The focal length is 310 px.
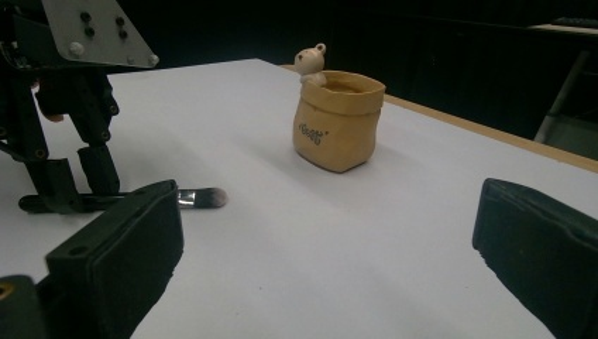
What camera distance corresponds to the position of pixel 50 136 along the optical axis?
12.70 inches

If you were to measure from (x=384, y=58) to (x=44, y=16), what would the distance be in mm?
1570

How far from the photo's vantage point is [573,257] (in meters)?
0.062

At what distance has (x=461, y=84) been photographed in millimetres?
1559

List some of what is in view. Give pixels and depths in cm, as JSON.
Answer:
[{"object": "brush", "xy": [205, 197], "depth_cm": 24.3}]

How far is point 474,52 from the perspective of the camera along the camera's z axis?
147.1 cm

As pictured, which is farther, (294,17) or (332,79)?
(294,17)

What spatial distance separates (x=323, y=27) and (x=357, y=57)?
0.743 feet

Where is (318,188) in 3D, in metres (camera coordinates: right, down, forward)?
(0.017, 0.017, 0.273)

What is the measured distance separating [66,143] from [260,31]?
1.010 meters

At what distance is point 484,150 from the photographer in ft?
1.183

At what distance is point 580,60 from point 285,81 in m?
1.382

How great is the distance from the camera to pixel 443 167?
31.8cm

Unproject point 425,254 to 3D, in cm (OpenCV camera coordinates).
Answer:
(8.7, 5.9, 21.0)

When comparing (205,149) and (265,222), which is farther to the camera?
(205,149)

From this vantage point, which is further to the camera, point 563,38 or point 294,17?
point 294,17

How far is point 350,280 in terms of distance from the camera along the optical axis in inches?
7.41

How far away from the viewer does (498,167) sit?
326 mm
